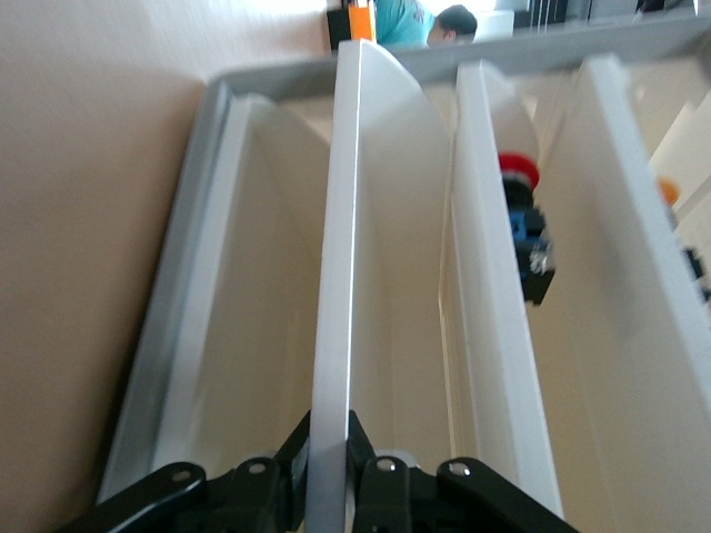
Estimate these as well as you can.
Q1. Tell me how far it is between the red-capped button at 521,212 and the bottom drawer at 334,279. I need it in mm. Reply in plain English.
A1. A string stretched from the red-capped button at 521,212 to the bottom drawer at 334,279 would measure 103 mm.

Q2. Tell me how far it is between the spot at 244,320 and the spot at 532,106. I need it in mm. Reply in plain English.
A2. A string stretched from the spot at 244,320 to the spot at 532,106 would measure 211 mm.

Q3. Tell me how far it is between the spot at 252,439 and the spot at 198,362. I need it in mm. Reply in plain English.
A3. A string stretched from the spot at 252,439 to the spot at 198,362 would measure 70 mm.

Q4. Tell me how far it is between the spot at 334,207 and the spot at 68,157. I need it in mm. Reply in plain English.
A4. A string stretched from the spot at 334,207 to the spot at 68,157 would measure 100 mm.

Q5. The red-capped button at 521,212 vs the spot at 68,157, which is nearer the lens? Reply in plain English.
A5. Of the red-capped button at 521,212 and the spot at 68,157, the shallower in depth is the spot at 68,157.

Q6. Which one is farther, camera-wise: the spot at 66,172 or the spot at 532,106? Reply in plain English.
A6. Between the spot at 532,106 and the spot at 66,172, the one that lies farther from the camera is the spot at 532,106.

